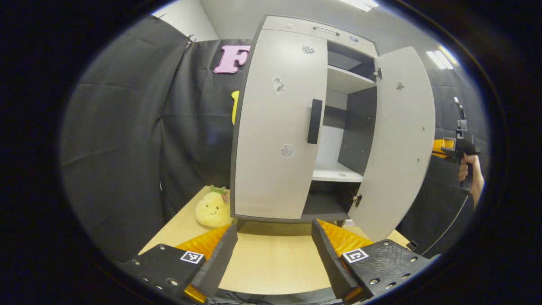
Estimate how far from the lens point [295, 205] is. 523 mm
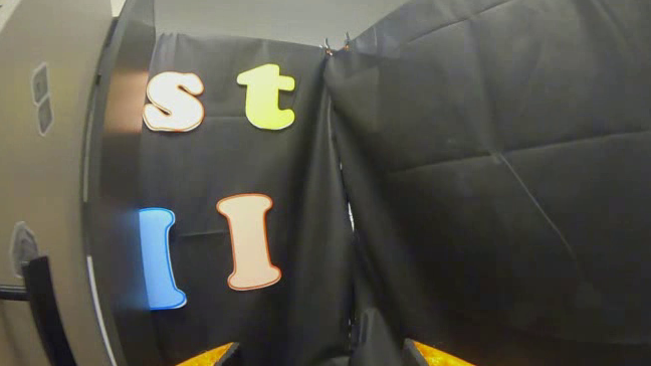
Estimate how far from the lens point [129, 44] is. 354 mm
